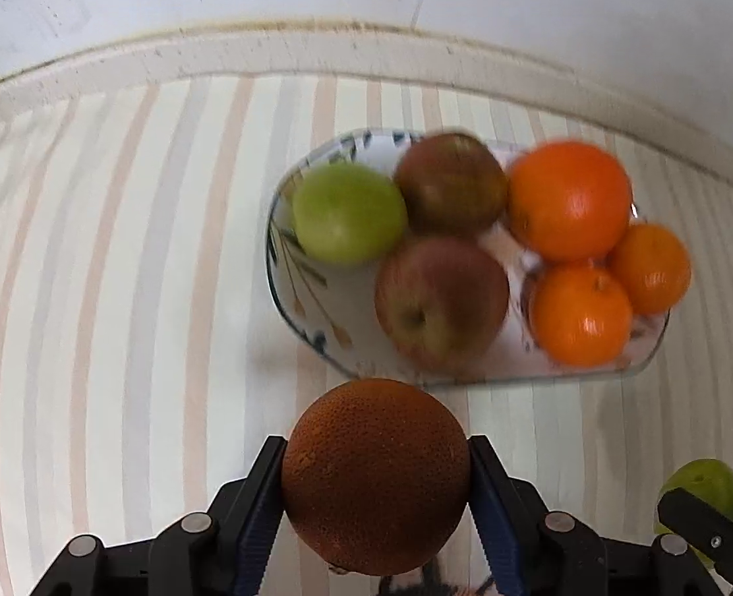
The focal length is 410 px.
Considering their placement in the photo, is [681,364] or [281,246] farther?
[681,364]

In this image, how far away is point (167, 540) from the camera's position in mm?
60

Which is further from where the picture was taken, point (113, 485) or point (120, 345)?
point (120, 345)

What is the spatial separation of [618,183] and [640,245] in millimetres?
45

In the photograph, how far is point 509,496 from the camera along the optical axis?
77 millimetres

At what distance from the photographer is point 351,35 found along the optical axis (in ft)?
0.83

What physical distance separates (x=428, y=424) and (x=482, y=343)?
9.0cm

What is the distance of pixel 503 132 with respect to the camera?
0.29 meters

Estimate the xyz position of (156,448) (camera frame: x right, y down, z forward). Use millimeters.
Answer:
(-116, 80, 189)

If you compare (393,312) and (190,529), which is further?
(393,312)

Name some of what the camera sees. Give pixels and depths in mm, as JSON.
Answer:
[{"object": "fruit plate", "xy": [288, 293], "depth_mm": 201}, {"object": "green apple", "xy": [349, 214], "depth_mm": 184}]

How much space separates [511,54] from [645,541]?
392mm

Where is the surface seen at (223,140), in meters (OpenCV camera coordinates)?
(-0.099, -0.112, 0.256)

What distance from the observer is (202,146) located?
0.25 metres

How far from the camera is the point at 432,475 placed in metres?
0.09

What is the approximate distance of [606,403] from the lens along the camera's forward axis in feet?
0.76

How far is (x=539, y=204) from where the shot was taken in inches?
7.97

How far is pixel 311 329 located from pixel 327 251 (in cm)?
3.9
